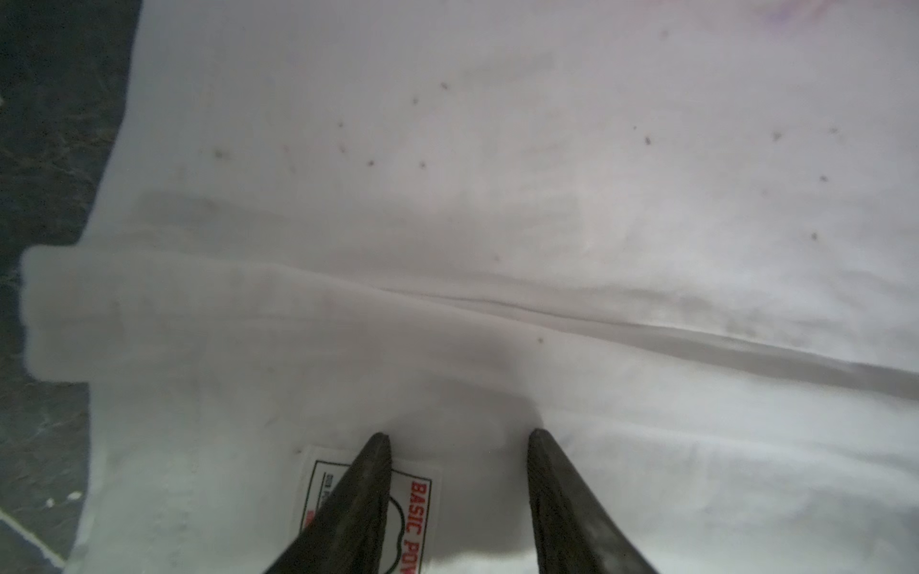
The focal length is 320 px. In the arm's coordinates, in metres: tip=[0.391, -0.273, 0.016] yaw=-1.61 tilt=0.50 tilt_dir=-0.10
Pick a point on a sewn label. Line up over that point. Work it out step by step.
Sewn label: at (422, 496)
Going straight down, the gripper lands at: (454, 452)
Offset right in the image ≈ -0.010 m
Offset up in the image ≈ -0.012 m
Image right, in the arm's axes = (cos(yaw), sin(yaw)) = (cos(-1.61), sin(-1.61)) = (-0.039, -0.999)
Image up, in the arm's axes = (-sin(yaw), cos(yaw)) = (0.999, -0.039)
Move = offset right · image right + offset up · image up = -0.010 · (-0.039, -0.999) + (-0.012) · (0.999, -0.039) = (-0.012, 0.010) m
Goal = tip + move = (0.391, -0.273) + (-0.012, 0.010) = (0.379, -0.263) m
Length of the move = √((-0.012)² + 0.010²) = 0.016 m
Lined up to begin with (within 0.02 m)? 0.016 < 0.02, so yes
